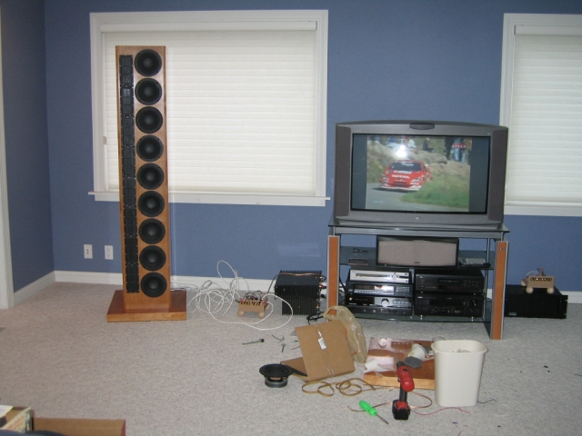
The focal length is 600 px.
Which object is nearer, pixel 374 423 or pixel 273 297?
pixel 374 423

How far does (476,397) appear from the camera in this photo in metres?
2.55

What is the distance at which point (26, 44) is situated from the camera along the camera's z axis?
152 inches

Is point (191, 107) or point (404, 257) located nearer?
point (404, 257)

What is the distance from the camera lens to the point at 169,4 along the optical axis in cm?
394

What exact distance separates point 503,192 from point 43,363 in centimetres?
259

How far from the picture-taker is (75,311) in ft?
12.1

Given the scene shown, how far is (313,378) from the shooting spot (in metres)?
2.72

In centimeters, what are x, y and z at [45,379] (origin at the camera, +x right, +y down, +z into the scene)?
(-114, 75, 277)

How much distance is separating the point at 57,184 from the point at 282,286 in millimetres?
1823

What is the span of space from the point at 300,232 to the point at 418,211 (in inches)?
37.7

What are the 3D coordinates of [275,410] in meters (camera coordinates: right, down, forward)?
(-0.06, 0.81, 2.51)

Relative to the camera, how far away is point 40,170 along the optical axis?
4.10 m

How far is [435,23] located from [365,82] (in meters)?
0.57

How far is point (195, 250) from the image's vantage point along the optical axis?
4172 mm

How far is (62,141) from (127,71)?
1.12 metres

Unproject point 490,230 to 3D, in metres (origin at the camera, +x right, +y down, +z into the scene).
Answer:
(1.09, 0.07, 3.29)

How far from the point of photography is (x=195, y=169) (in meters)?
4.12

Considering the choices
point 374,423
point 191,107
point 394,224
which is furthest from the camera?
point 191,107

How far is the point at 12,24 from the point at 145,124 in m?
1.15

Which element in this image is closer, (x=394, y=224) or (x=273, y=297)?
(x=394, y=224)

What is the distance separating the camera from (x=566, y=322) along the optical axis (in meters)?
3.63

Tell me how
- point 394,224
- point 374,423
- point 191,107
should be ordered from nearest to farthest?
point 374,423 < point 394,224 < point 191,107
